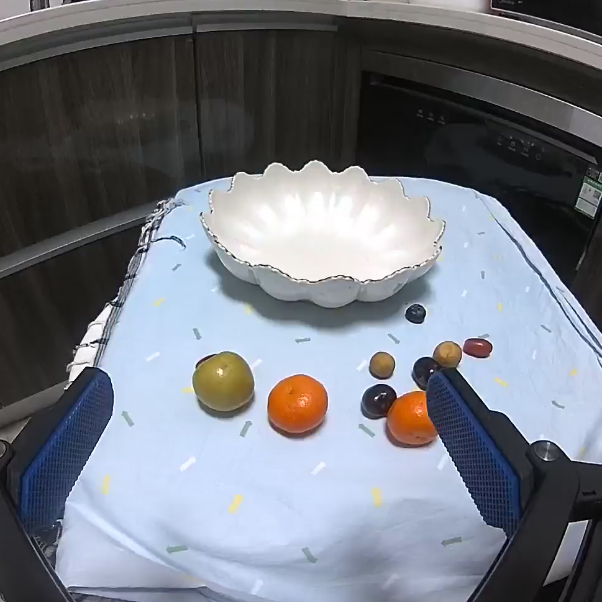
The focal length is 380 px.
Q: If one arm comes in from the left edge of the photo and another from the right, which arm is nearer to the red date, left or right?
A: right
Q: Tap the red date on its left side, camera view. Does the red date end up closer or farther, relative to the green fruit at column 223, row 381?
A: farther
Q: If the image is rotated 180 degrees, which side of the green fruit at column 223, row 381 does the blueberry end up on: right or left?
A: left
